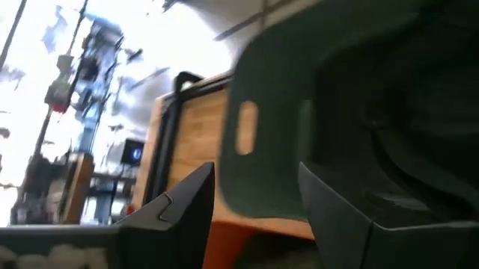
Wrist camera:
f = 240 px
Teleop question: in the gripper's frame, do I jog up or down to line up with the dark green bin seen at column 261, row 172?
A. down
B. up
A
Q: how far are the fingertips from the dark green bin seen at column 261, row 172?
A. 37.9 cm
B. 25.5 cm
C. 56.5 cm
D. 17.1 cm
D
